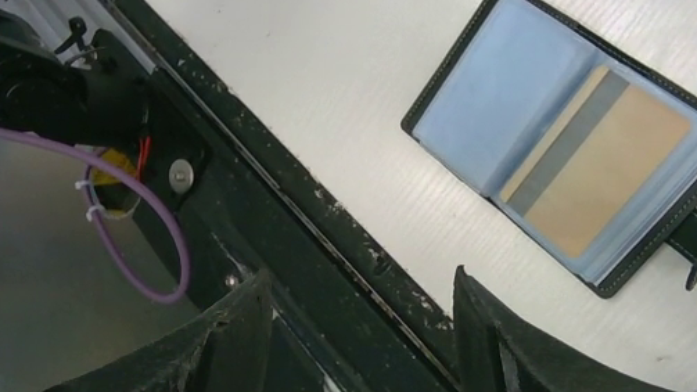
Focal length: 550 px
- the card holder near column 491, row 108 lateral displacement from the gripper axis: 6.7 cm right
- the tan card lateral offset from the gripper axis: 11.9 cm right
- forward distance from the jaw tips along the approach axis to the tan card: 10.6 cm
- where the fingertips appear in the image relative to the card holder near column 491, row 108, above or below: below
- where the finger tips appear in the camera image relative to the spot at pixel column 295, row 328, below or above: above
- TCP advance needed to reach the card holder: 16.0 cm
